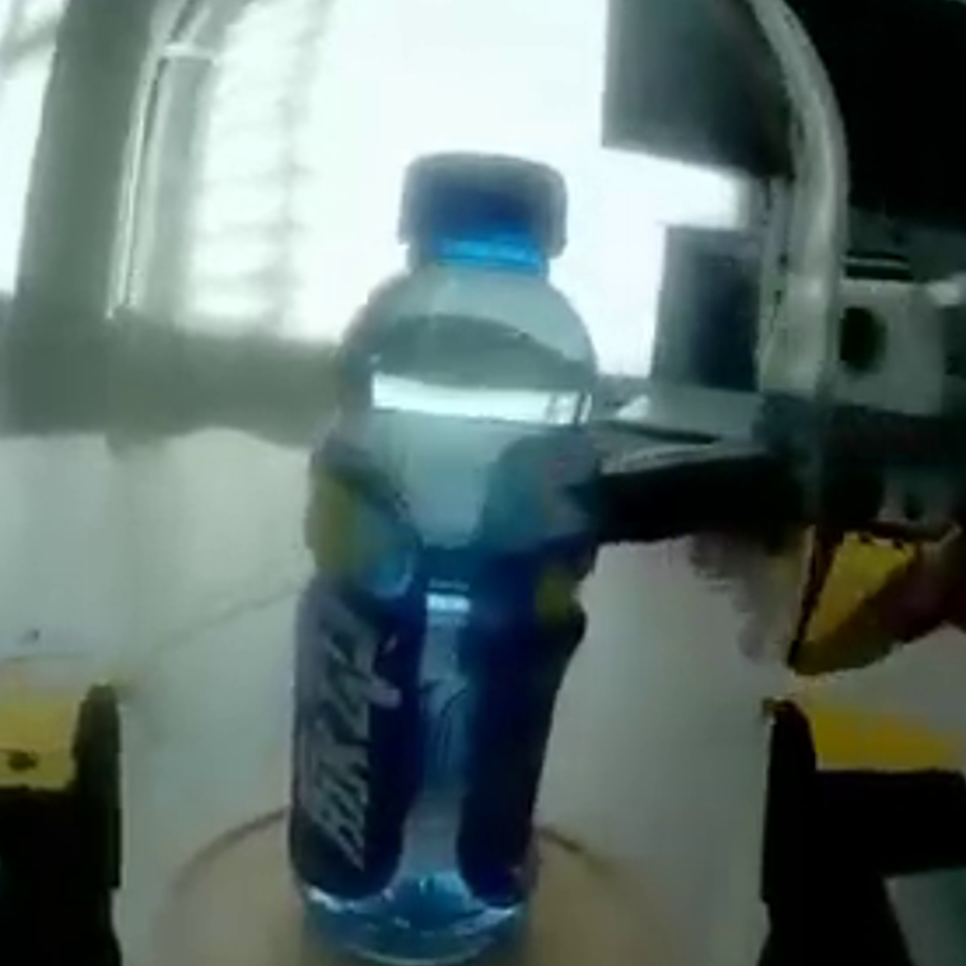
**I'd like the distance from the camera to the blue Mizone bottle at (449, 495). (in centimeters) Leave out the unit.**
14.6

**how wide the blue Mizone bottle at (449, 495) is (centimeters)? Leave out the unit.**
6.0

